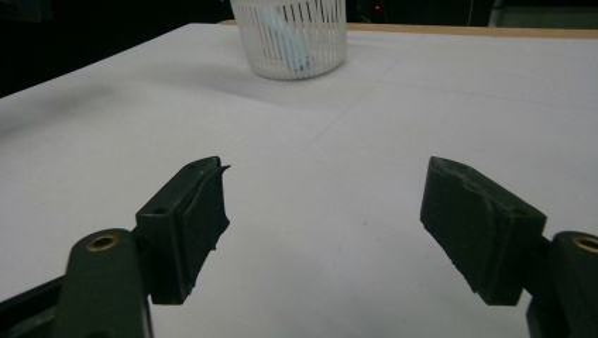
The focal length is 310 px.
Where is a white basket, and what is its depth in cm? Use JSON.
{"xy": [291, 30], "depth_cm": 30.6}
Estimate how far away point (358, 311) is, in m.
0.14
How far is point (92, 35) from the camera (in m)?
0.68
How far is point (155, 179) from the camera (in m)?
0.24
